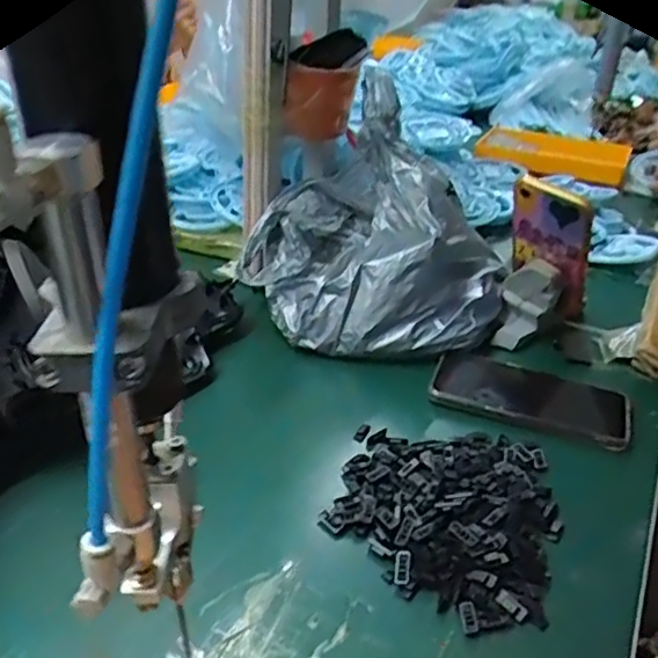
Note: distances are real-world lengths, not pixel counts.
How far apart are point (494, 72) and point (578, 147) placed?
56.4cm

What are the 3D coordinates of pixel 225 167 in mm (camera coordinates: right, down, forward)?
(-131, -205, 881)

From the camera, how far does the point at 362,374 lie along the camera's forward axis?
0.635 meters

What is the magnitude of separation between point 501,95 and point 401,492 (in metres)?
1.171

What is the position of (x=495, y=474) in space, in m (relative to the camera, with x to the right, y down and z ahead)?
(0.120, 0.105, 0.503)

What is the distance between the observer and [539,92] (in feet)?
4.416

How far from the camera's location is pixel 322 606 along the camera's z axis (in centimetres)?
40.8

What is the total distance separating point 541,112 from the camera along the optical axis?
1.304m

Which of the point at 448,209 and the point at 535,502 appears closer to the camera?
the point at 535,502

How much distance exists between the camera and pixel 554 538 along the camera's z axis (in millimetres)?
467

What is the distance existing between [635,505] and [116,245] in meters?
0.476

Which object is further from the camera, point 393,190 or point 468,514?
point 393,190

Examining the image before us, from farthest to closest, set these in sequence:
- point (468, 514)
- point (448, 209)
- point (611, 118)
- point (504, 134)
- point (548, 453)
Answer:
1. point (611, 118)
2. point (504, 134)
3. point (448, 209)
4. point (548, 453)
5. point (468, 514)

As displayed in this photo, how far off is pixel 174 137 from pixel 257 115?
0.276 m

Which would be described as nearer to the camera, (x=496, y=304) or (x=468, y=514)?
(x=468, y=514)

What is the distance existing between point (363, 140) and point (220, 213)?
0.217m

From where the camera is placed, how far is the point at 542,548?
454 mm

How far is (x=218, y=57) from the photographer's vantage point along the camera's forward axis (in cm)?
70.1

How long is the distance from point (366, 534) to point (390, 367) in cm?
19.9

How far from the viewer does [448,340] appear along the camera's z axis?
628 millimetres

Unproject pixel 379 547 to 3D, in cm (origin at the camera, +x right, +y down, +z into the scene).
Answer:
(3.2, 14.1, 44.9)

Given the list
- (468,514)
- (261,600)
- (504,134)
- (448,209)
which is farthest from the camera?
(504,134)

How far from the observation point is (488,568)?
1.403 ft
